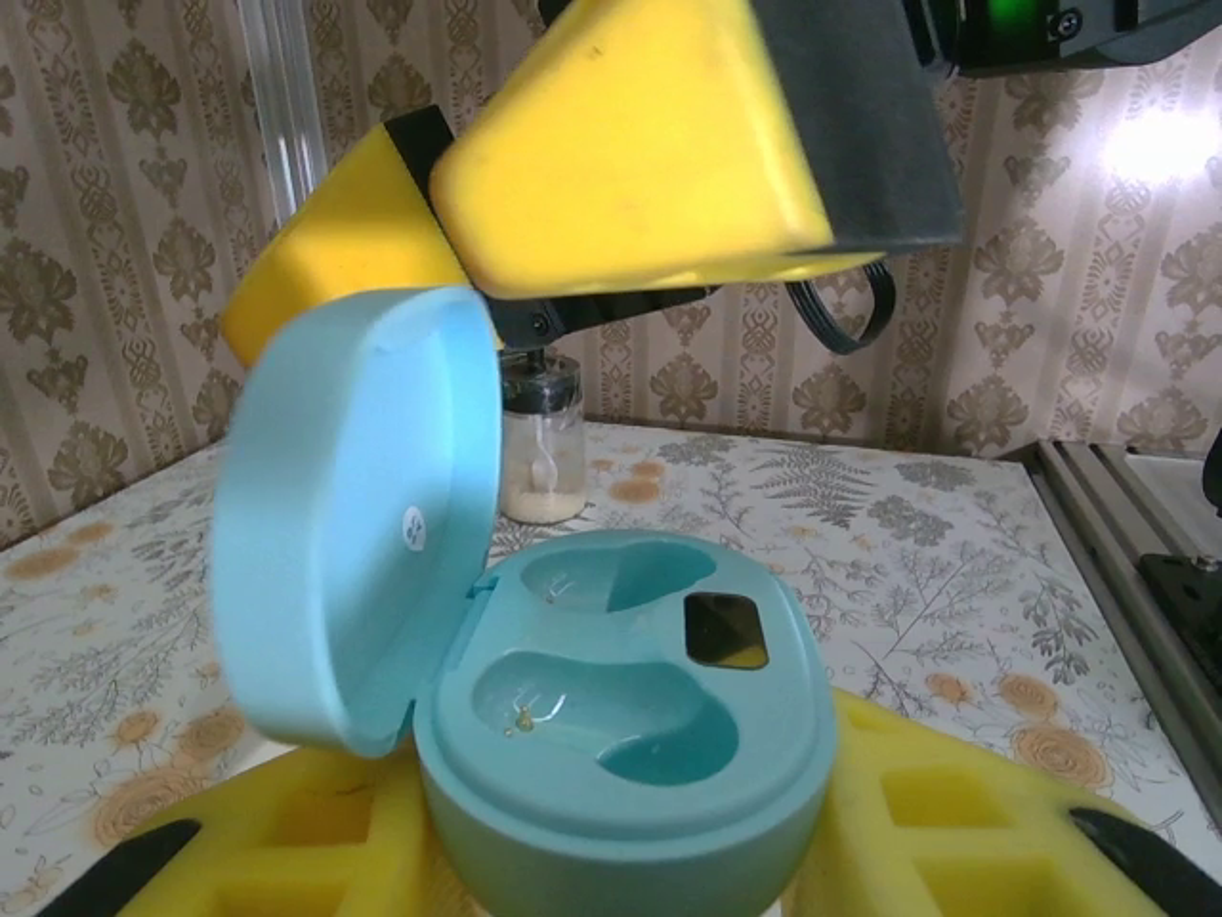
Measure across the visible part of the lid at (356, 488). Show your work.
Actual size ≈ 3.7 cm
Edge pixels: (338, 746), (371, 292)
Size in the image = √((371 - 338)² + (746 - 292)²) = 455 px
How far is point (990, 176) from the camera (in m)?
0.60
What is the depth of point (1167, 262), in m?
0.59
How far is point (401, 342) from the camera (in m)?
0.07
